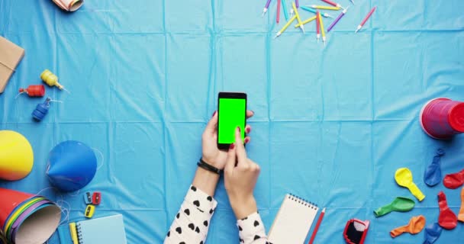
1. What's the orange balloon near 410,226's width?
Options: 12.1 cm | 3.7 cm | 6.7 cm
3.7 cm
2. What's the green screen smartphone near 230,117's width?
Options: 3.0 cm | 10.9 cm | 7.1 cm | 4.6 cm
7.1 cm
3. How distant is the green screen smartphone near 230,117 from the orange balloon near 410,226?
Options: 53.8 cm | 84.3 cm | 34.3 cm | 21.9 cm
53.8 cm
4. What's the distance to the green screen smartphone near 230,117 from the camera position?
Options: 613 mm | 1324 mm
1324 mm
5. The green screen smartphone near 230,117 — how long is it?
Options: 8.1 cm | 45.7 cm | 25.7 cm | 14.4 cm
14.4 cm
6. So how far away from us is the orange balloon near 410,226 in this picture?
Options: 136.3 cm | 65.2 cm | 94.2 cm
136.3 cm
